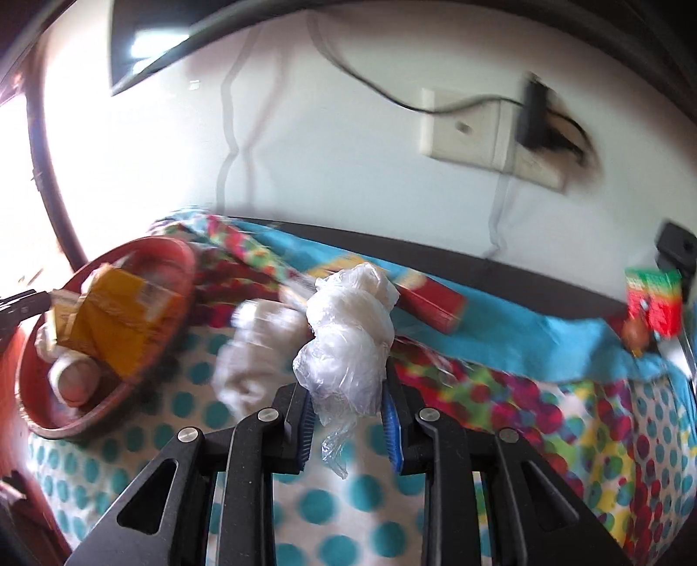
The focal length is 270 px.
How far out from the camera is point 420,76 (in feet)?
0.69

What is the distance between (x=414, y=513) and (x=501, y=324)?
18.6 centimetres

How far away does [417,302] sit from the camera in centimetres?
23.1

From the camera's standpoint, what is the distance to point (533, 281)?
0.934 feet

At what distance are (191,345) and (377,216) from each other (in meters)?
0.28

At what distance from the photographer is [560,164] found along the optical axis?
0.20 metres

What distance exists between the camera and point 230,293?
0.900ft

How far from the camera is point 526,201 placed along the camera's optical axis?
0.833 feet

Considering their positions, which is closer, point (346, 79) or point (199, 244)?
point (346, 79)

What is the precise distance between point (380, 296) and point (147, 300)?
243mm

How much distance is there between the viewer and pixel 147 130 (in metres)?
0.37

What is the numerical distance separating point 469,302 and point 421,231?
0.423ft

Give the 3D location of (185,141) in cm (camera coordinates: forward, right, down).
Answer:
(36.6, -29.8, -28.6)

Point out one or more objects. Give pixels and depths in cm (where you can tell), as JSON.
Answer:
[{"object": "white sock", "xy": [257, 348], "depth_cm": 17.0}, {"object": "polka-dot cloth", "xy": [331, 505], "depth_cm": 12.7}, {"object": "crumpled clear plastic bag", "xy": [346, 335]}, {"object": "red bowl", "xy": [109, 409]}]

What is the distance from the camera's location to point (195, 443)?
0.06m

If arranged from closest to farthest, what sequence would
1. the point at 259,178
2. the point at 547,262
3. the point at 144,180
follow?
the point at 547,262 < the point at 259,178 < the point at 144,180

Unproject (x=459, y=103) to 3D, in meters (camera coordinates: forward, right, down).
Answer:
(0.211, 0.119, -0.204)

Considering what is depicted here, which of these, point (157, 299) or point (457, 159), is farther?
point (457, 159)
